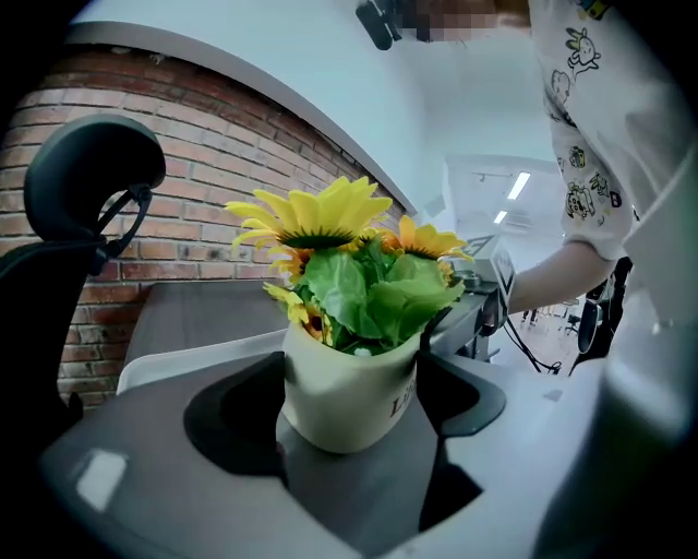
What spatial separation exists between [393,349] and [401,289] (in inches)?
1.20

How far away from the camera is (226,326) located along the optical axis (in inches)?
9.34

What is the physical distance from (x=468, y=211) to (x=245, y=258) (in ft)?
17.65

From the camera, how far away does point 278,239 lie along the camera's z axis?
0.08 m

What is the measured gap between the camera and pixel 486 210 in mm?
3523

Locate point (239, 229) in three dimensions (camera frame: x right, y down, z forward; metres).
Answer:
(-0.367, -0.157, 0.467)

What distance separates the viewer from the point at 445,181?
1375mm

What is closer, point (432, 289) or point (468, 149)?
point (432, 289)

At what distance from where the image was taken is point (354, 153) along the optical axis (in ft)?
2.30

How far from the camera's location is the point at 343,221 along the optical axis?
73 millimetres

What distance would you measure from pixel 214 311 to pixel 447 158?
6.944 ft

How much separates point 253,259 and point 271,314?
0.31 m

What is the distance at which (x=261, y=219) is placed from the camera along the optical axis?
73 millimetres

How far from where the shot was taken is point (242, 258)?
496 millimetres

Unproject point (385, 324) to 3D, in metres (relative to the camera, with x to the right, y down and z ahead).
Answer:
(0.016, 0.022, 0.074)

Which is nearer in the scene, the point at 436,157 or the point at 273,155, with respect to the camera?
the point at 273,155

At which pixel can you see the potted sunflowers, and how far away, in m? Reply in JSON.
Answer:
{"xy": [347, 388], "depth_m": 0.070}

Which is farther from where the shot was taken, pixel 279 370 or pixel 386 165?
pixel 386 165
